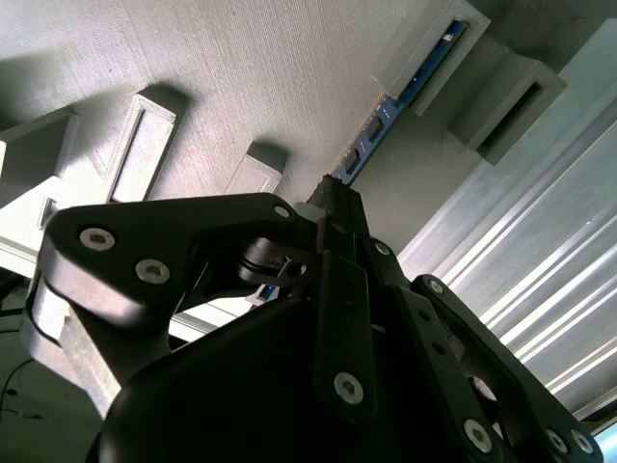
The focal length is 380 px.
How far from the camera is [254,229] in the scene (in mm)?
105

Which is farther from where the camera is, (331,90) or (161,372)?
(331,90)

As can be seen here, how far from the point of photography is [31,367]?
1.361m

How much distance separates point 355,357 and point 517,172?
14.3cm

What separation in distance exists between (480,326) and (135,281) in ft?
0.316

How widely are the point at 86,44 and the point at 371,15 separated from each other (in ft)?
0.357

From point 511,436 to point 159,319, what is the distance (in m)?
0.084

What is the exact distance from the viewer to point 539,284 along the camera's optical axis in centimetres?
20.9

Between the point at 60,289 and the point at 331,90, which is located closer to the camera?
the point at 60,289

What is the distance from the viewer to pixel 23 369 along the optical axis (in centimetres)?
136.8

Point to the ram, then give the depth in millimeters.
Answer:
(397, 101), 138 millimeters

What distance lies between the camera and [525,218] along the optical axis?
7.40 inches

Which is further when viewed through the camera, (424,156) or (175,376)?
(424,156)

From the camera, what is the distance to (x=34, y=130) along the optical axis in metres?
0.139

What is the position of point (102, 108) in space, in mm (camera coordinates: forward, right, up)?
(158, -85, 50)

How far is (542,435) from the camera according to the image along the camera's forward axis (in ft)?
0.267

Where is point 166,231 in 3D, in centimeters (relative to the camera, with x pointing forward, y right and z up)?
(8.6, -3.2, -0.1)

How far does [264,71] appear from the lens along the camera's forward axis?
0.489ft
